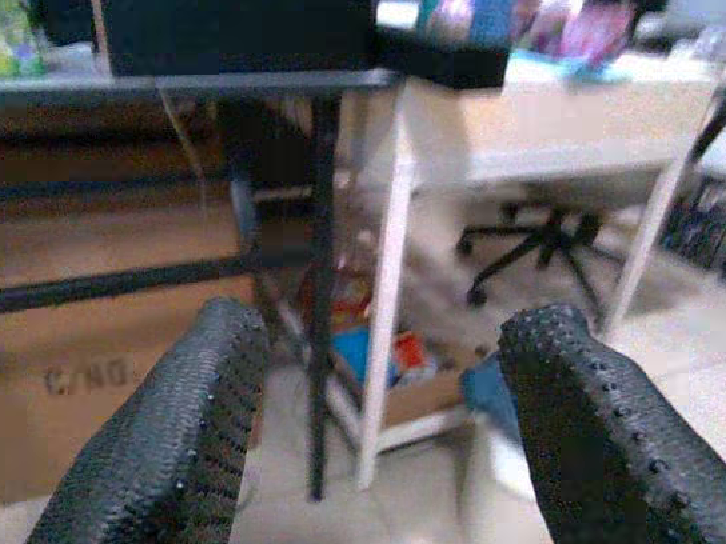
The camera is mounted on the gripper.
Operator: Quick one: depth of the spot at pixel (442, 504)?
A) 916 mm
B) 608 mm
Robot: A
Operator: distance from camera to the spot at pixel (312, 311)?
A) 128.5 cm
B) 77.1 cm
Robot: B
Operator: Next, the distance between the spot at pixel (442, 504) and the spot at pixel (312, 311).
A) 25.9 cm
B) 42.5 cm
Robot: B
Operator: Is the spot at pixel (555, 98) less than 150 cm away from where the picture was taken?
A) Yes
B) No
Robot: A
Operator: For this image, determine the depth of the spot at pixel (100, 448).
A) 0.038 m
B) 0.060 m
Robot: B
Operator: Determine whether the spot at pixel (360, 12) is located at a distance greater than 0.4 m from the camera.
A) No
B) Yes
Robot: B
